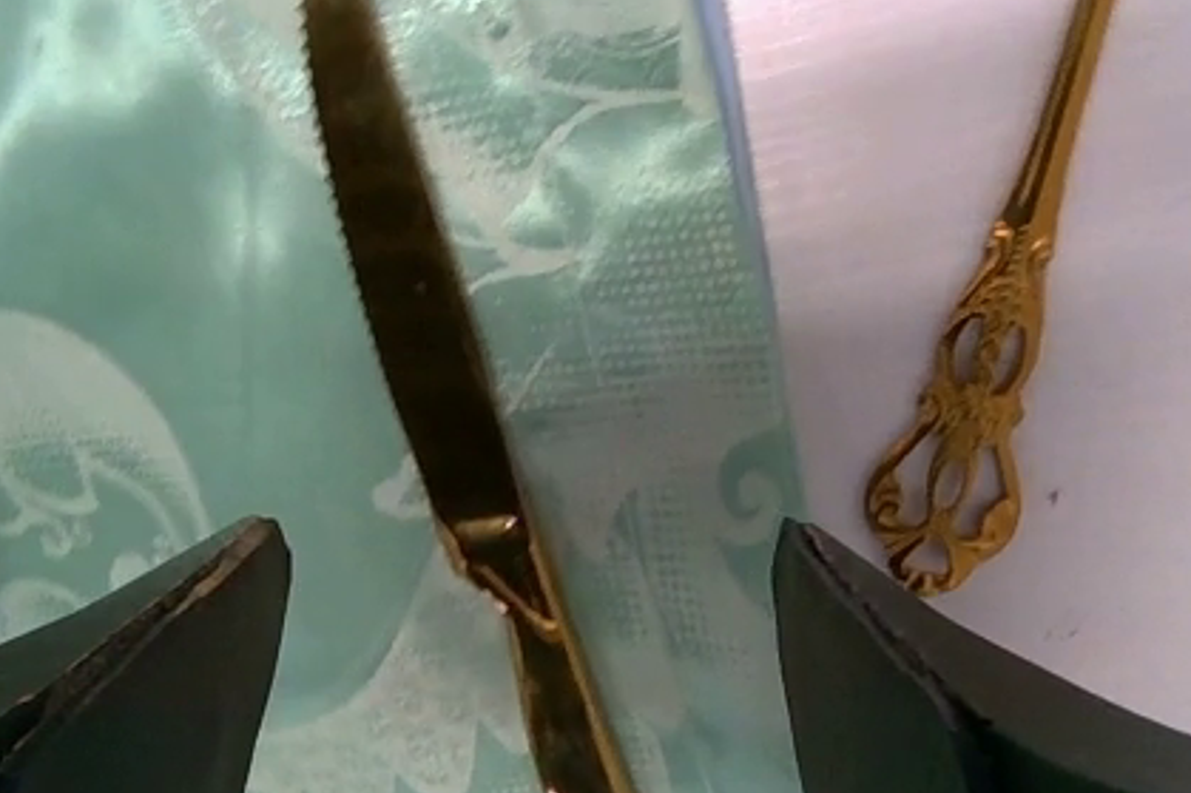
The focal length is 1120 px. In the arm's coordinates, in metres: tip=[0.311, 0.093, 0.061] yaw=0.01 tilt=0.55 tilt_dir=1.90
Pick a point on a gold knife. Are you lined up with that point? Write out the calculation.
Gold knife: pixel (413, 294)
Where the gripper would land: (591, 422)
Error right in the picture ≈ -0.031 m
Error up in the picture ≈ 0.021 m
Picture right, in the arm's axes = (cos(yaw), sin(yaw)) = (cos(0.01), sin(0.01)) = (1.000, 0.010)
Picture up, in the arm's axes = (-sin(yaw), cos(yaw)) = (-0.010, 1.000)
Move = error right × picture right + error up × picture up = -0.031 × (1.000, 0.010) + 0.021 × (-0.010, 1.000) = (-0.031, 0.021) m
Target = tip + move = (0.311, 0.093) + (-0.031, 0.021) = (0.280, 0.114) m
Length of the move = √((-0.031)² + 0.021²) = 0.037 m
Lined up (within 0.02 m)? 0.037 ≥ 0.02, so no
